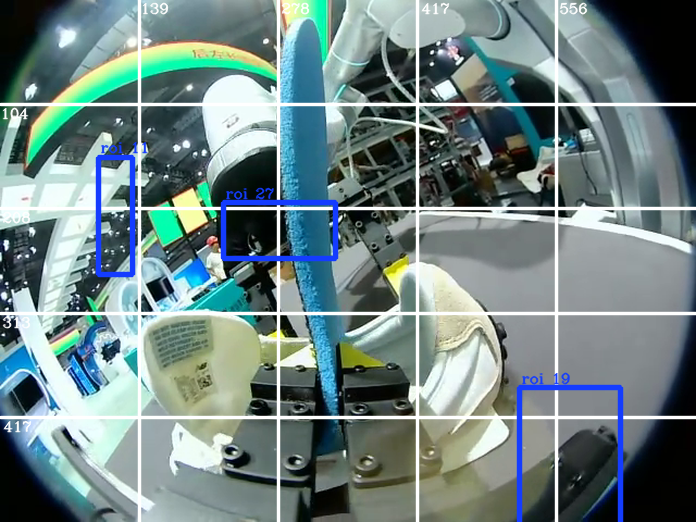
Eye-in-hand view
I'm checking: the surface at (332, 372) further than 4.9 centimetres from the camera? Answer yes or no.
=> yes
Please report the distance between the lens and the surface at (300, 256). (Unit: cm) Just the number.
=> 8
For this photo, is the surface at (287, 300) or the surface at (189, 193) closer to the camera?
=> surface at (287, 300)
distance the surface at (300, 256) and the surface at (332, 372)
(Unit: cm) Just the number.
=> 5
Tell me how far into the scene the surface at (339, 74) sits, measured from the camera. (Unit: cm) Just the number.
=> 42
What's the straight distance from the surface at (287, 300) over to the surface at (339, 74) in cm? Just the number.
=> 63
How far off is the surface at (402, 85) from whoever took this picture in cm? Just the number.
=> 190
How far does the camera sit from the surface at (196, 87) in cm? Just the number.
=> 318
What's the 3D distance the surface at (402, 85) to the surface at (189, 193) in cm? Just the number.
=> 716
